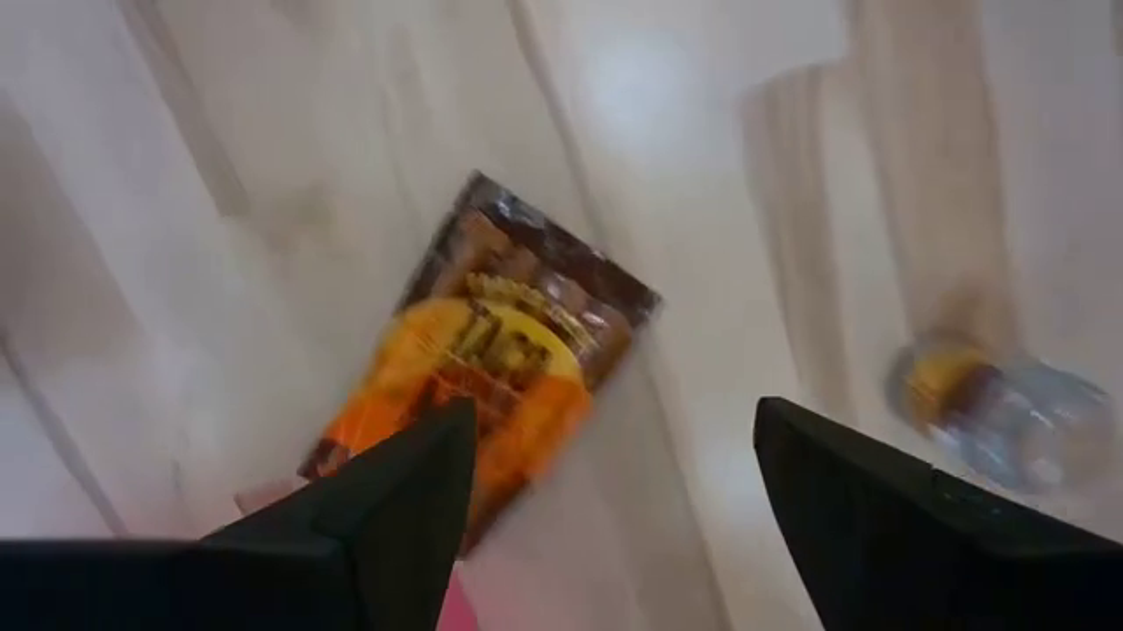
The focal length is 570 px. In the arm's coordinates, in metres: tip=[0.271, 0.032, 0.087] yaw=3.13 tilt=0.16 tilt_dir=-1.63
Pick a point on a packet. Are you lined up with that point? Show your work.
Packet: pixel (520, 316)
Going straight down, the gripper lands at: (594, 323)
Error right in the picture ≈ -0.026 m
Error up in the picture ≈ 0.004 m
Picture right, in the arm's axes = (cos(yaw), sin(yaw)) = (cos(3.13), sin(3.13)) = (-1.000, 0.012)
Picture up, in the arm's axes = (-sin(yaw), cos(yaw)) = (-0.012, -1.000)
Move = error right × picture right + error up × picture up = -0.026 × (-1.000, 0.012) + 0.004 × (-0.012, -1.000) = (0.026, -0.004) m
Target = tip + move = (0.271, 0.032) + (0.026, -0.004) = (0.297, 0.028) m
Length of the move = √(0.026² + (-0.004)²) = 0.026 m
Lined up (within 0.02 m)? 0.026 ≥ 0.02, so no
